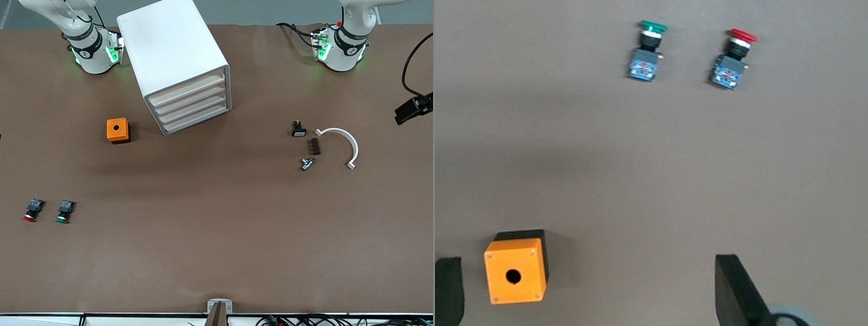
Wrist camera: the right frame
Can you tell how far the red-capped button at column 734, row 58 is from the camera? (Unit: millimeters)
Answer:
580 millimeters.
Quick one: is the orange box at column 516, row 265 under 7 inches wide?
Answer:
Yes.
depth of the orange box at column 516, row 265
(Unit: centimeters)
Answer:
58.0 centimeters.
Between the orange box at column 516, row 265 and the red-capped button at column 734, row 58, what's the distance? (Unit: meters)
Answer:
0.406 meters.
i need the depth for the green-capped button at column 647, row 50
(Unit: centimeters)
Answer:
58.2 centimeters.
